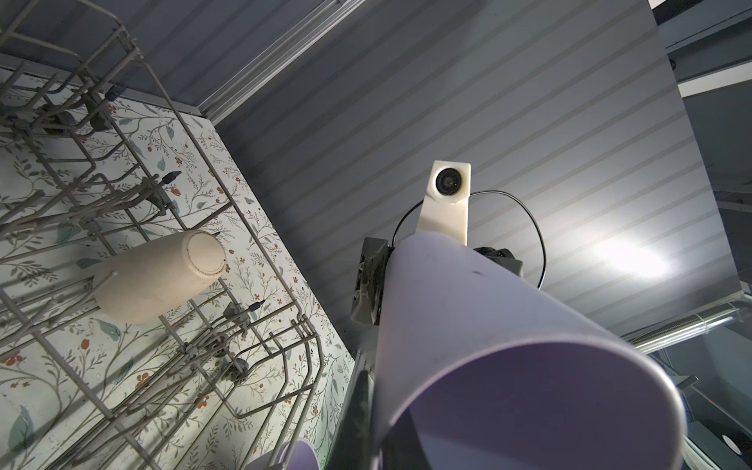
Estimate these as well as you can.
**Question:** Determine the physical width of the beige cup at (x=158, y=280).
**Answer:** 2.7 inches.

